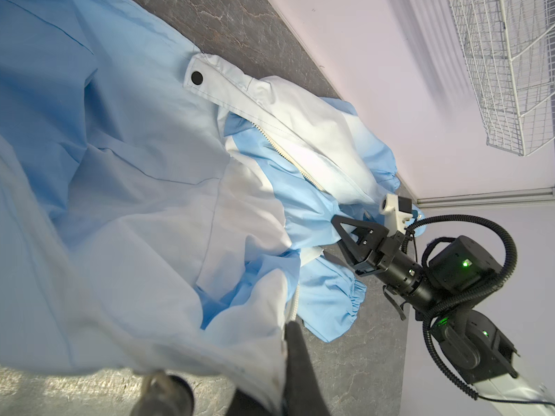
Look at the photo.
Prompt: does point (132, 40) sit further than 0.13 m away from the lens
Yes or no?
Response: Yes.

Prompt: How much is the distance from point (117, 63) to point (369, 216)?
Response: ~0.435 m.

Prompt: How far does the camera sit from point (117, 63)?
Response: ~0.249 m.

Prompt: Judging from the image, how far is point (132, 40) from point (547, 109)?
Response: ~0.795 m.

